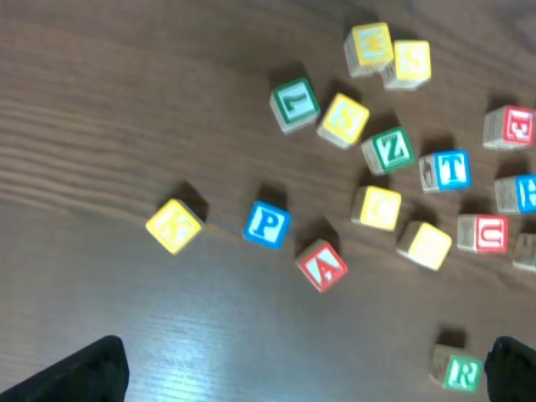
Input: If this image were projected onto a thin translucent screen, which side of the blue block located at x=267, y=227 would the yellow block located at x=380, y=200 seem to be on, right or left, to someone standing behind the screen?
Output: left
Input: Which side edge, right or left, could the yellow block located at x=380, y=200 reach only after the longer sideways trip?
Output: left
